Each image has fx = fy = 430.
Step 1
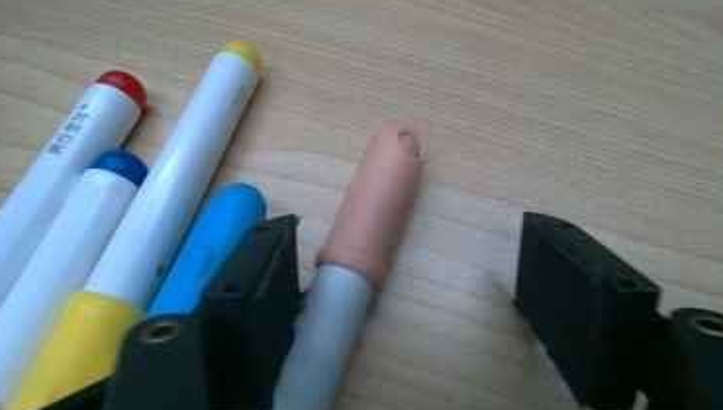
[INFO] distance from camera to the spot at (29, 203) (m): 0.109
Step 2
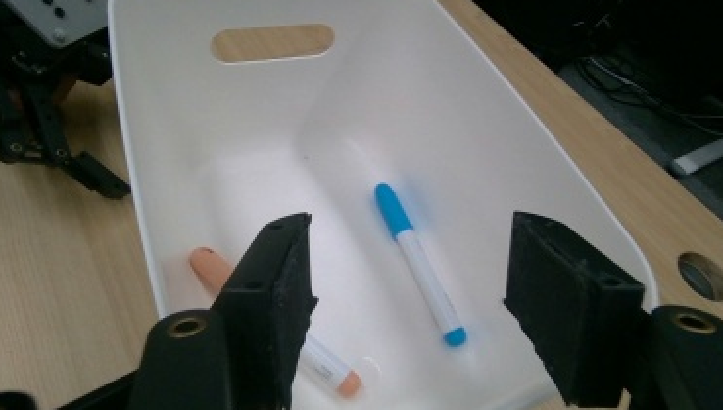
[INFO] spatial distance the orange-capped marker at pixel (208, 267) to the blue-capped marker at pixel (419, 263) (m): 0.140
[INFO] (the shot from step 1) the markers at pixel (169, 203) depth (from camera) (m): 0.110
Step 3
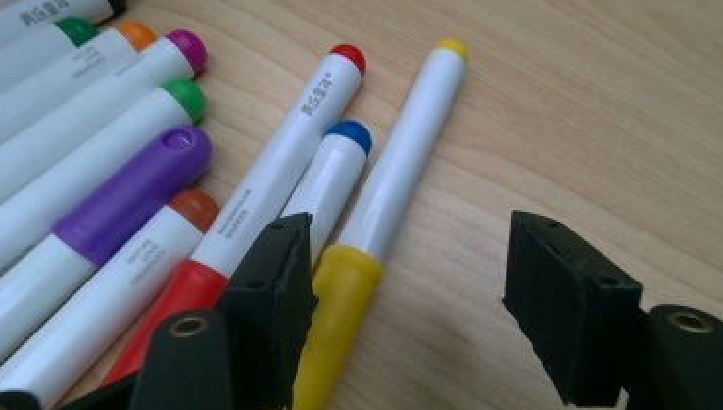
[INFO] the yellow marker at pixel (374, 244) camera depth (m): 0.116
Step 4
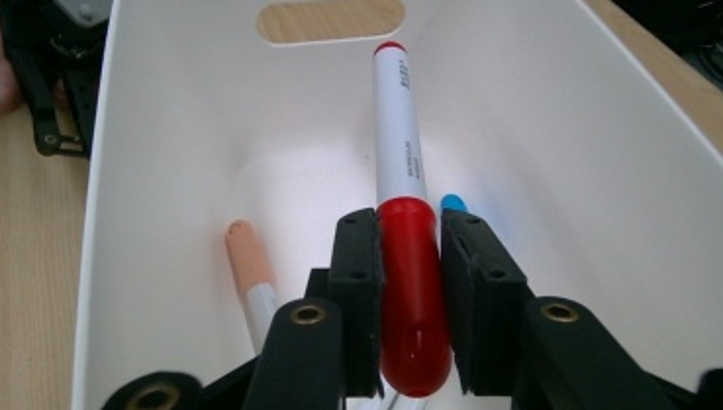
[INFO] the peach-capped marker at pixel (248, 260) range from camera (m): 0.238
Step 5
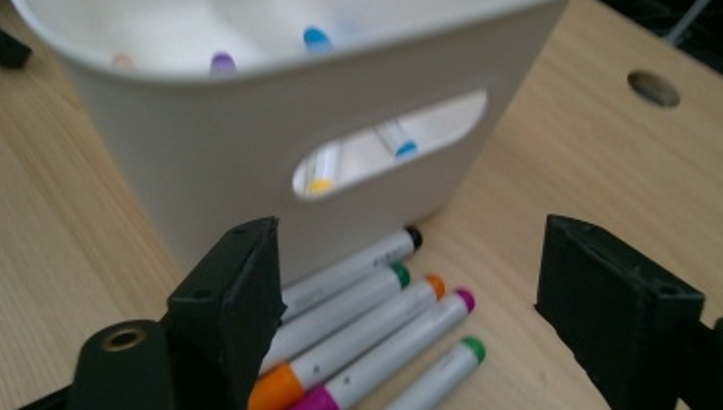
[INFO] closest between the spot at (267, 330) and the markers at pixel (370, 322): spot at (267, 330)
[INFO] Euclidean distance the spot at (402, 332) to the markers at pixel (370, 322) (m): 0.016
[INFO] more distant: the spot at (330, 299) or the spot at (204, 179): spot at (330, 299)
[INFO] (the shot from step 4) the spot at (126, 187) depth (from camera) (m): 0.129
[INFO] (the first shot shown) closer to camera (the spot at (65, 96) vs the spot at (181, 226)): spot at (181, 226)
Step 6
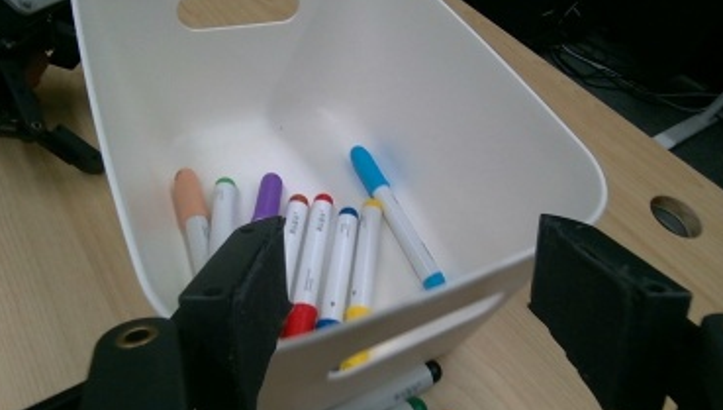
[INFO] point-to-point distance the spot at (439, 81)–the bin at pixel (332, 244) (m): 0.127
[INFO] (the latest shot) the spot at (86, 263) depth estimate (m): 0.270
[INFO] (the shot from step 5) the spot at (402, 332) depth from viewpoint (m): 0.201
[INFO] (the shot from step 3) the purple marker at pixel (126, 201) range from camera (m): 0.117
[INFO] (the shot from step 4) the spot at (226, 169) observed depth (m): 0.269
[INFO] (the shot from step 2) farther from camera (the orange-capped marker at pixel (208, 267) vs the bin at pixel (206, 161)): bin
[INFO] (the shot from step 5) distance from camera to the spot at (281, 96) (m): 0.102
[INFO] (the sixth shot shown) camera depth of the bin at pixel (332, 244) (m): 0.291
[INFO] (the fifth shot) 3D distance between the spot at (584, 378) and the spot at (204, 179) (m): 0.210
